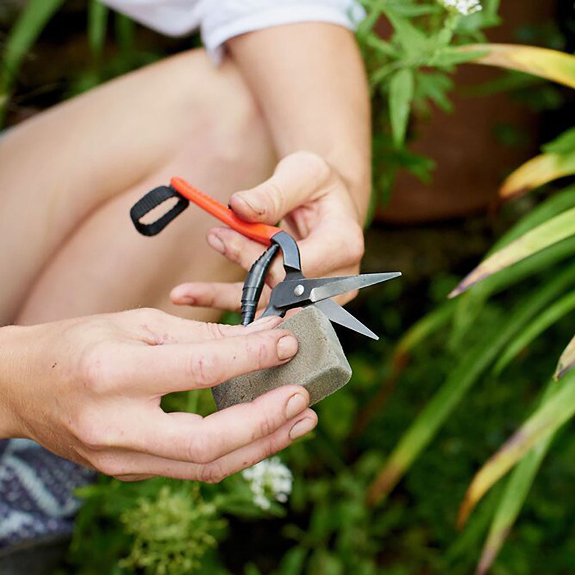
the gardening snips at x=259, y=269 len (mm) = 168
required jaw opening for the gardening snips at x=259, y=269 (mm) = 63
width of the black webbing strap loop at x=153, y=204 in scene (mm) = 25
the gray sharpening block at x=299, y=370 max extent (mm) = 79
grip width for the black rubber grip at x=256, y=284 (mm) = 12
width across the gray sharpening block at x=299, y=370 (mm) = 49
